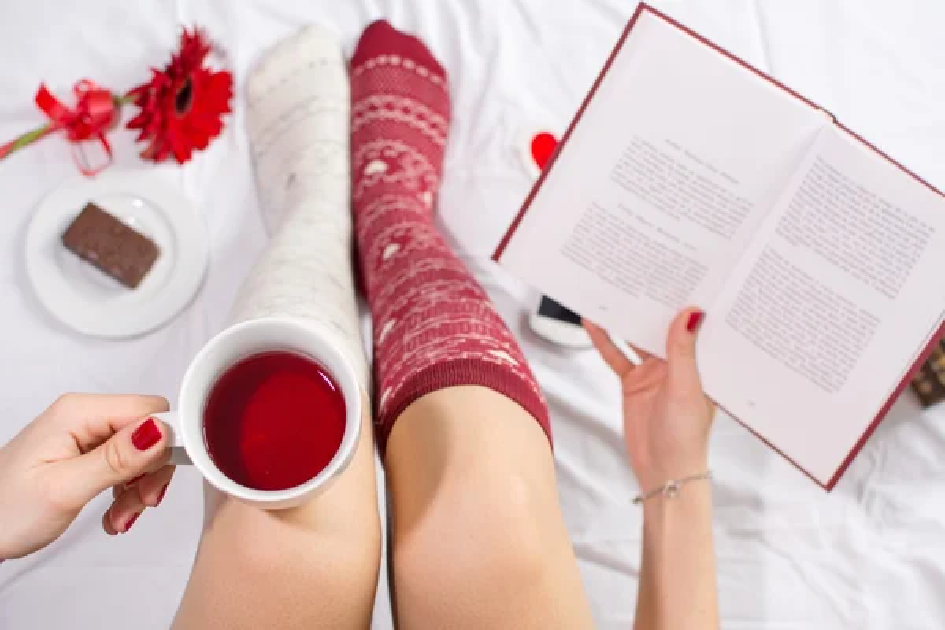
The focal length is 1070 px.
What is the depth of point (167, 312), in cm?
93.1
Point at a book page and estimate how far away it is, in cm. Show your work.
Pixel: (660, 185)
Edges: (569, 307), (745, 68)
Size in pixels = √((745 - 569)² + (307 - 68)²) = 297 px
True size ≈ 22.2 cm
Distance from the camera = focal length × true size / size in pixels = 1070 × 22.2 / 297 = 80.0 cm
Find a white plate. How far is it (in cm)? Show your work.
Pixel: (100, 289)
Edges: (29, 276), (205, 235)
Size in pixels = √((205 - 29)² + (276 - 235)²) = 181 px
True size ≈ 15.7 cm
Distance from the camera = focal length × true size / size in pixels = 1070 × 15.7 / 181 = 92.8 cm
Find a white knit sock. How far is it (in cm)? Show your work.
Pixel: (304, 191)
Edges: (298, 33), (364, 389)
Size in pixels = √((364 - 298)² + (389 - 33)²) = 362 px
True size ≈ 33.6 cm
Distance from the camera = focal length × true size / size in pixels = 1070 × 33.6 / 362 = 99.3 cm
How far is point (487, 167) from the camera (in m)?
1.001
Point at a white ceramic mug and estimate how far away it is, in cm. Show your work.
Pixel: (230, 356)
Edges: (172, 462), (339, 350)
Size in pixels = √((339 - 172)² + (462 - 350)²) = 201 px
True size ≈ 11.9 cm
Distance from the camera = focal length × true size / size in pixels = 1070 × 11.9 / 201 = 63.3 cm
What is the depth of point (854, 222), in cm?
76.2
